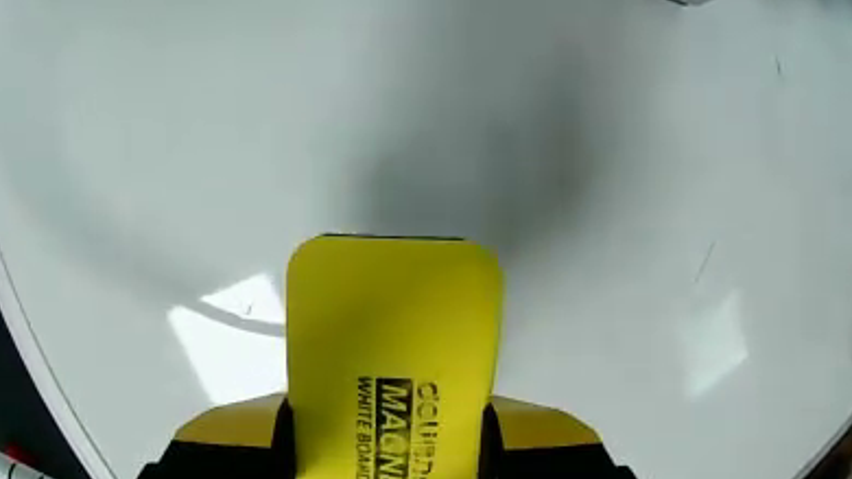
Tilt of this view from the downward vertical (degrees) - 11°
